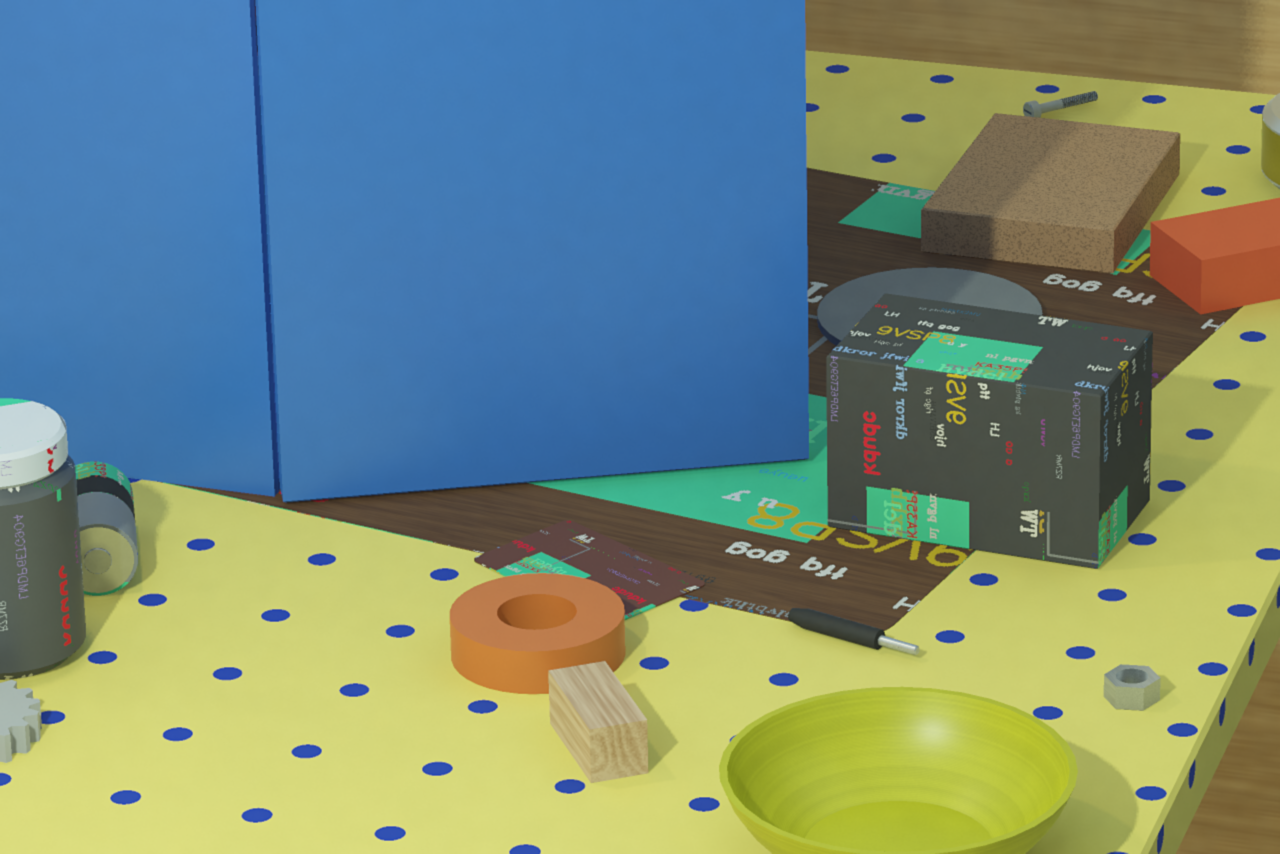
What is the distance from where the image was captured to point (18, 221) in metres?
2.49

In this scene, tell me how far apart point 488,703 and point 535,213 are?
236mm

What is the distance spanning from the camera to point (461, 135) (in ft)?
7.99

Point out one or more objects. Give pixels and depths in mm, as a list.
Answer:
- bolt (1057, 104): 2879 mm

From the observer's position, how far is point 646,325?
248.4 centimetres

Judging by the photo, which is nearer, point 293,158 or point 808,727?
point 808,727

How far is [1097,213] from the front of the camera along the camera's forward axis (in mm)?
2710

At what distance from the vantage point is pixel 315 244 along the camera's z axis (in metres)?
2.45

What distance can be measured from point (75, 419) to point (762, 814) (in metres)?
0.45

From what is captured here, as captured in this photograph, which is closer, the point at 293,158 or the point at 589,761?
the point at 589,761

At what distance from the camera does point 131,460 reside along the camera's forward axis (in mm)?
2520

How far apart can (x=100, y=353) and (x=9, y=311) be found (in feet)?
0.14

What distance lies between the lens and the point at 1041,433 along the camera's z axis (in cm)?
240.8

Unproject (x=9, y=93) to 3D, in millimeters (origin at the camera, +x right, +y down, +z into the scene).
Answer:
(-263, -139, 2465)

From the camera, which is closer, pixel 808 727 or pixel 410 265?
pixel 808 727

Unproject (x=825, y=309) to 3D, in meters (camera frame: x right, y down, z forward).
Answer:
(0.084, -0.053, 2.662)

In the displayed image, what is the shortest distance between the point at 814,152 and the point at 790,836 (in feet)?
2.47

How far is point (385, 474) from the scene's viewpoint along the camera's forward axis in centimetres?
249.4
